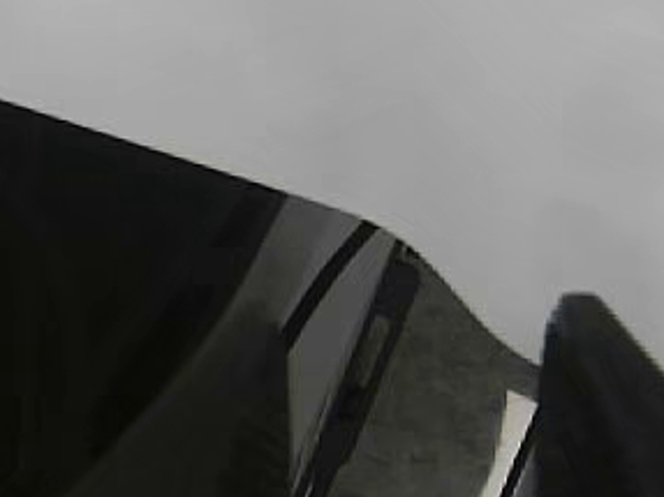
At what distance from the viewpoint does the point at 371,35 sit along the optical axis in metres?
0.261

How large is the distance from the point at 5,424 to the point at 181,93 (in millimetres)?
275

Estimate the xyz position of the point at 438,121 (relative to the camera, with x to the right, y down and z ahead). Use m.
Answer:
(0.025, -0.030, 0.269)

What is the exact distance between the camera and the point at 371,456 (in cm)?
117.3

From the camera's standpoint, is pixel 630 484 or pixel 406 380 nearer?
pixel 630 484

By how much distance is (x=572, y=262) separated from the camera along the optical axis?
0.281m

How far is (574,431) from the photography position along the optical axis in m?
0.100

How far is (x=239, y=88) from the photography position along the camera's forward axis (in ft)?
0.892

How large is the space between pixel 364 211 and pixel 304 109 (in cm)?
3.0

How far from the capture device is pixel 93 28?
10.62 inches

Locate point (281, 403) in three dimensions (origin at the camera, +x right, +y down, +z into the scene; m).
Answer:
(-0.005, 0.014, 0.110)

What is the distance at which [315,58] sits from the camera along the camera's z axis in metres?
0.266

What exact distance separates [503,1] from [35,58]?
0.113 meters

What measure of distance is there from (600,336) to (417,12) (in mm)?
163

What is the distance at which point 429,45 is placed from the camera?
0.260 m

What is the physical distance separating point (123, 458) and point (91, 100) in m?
0.200

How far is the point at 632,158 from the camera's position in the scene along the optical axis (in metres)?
0.266

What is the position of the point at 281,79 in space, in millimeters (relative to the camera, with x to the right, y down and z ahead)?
(-12, -40, 269)

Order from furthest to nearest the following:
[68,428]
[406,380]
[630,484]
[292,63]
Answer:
1. [406,380]
2. [68,428]
3. [292,63]
4. [630,484]

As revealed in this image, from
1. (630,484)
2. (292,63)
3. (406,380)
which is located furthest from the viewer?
(406,380)

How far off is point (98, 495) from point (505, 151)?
198 mm

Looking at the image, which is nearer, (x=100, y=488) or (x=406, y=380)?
(x=100, y=488)
